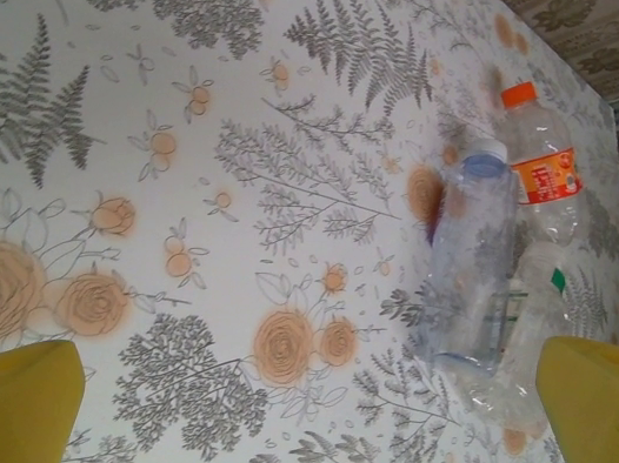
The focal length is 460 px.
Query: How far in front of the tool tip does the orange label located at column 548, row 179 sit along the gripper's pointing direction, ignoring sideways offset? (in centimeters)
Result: about 31.2 cm
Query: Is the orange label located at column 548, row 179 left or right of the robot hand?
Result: right
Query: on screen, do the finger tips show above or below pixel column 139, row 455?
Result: above
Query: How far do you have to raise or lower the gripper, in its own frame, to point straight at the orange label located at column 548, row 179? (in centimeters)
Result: 9.9 cm down
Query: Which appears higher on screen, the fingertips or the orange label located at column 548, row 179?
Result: the orange label located at column 548, row 179
